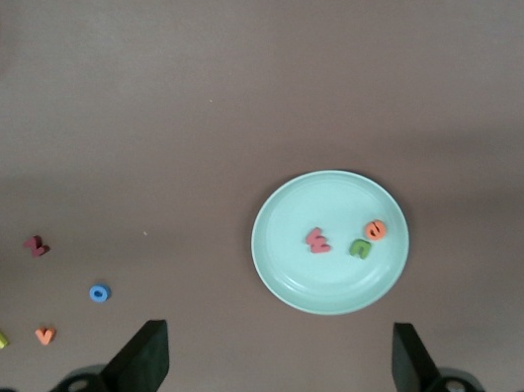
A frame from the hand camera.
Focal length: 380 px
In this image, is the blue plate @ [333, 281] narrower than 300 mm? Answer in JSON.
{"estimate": true}

